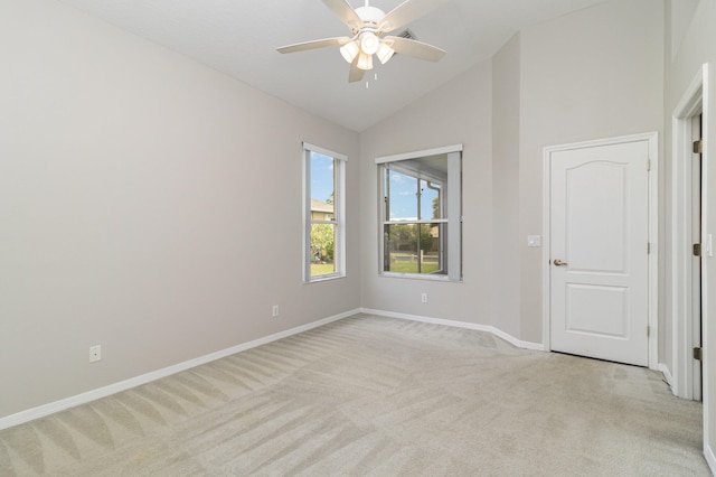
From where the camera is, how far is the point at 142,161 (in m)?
2.92

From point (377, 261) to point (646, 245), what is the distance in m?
3.24

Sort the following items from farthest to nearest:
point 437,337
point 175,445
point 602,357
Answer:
point 437,337
point 602,357
point 175,445

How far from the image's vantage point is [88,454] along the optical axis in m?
1.97

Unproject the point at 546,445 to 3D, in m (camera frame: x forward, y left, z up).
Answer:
(2.03, -1.11, -1.21)

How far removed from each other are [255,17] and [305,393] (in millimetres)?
3139

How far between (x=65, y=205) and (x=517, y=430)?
11.4 ft

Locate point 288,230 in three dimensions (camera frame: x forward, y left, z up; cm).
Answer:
(434, 88, 11)

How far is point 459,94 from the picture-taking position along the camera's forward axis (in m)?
4.62

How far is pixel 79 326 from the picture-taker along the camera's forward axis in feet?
8.44

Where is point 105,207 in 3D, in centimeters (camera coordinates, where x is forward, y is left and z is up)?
(271, 198, 24)

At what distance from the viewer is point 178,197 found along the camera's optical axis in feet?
10.4

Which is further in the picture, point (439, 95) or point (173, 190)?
point (439, 95)

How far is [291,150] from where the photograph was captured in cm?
436

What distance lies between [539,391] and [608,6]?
3627 millimetres

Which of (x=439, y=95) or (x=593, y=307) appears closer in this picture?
(x=593, y=307)

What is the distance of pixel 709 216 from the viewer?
1839mm

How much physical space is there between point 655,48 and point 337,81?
3.12 metres

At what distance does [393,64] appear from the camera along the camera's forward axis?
4047 millimetres

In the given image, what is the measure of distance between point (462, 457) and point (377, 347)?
1933 mm

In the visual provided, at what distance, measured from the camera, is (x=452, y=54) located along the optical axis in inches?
162

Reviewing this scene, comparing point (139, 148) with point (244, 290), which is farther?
point (244, 290)

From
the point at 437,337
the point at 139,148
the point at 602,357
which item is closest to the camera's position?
the point at 139,148
